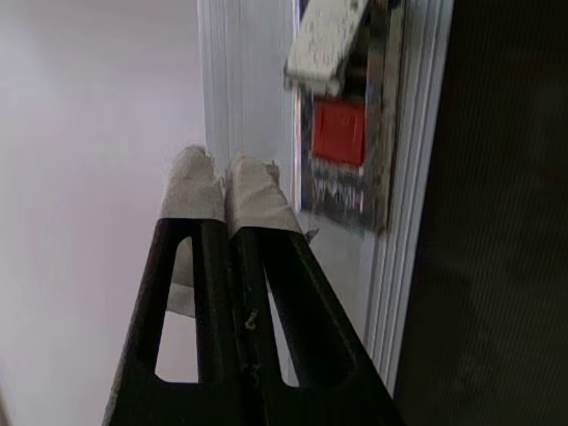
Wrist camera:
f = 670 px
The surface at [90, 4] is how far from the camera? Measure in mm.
510
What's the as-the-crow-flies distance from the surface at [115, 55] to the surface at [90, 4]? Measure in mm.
44
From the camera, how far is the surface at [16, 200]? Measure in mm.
723
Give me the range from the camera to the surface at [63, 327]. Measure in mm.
809
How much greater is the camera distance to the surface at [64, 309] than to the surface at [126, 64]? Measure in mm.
258
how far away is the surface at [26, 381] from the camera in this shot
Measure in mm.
965
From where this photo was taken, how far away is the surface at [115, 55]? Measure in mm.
525
